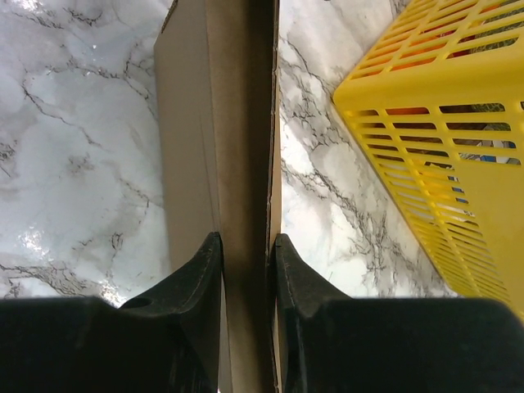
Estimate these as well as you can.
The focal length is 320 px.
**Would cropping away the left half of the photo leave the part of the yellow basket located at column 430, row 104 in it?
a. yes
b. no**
a.

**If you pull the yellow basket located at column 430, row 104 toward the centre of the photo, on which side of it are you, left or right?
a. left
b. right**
a.

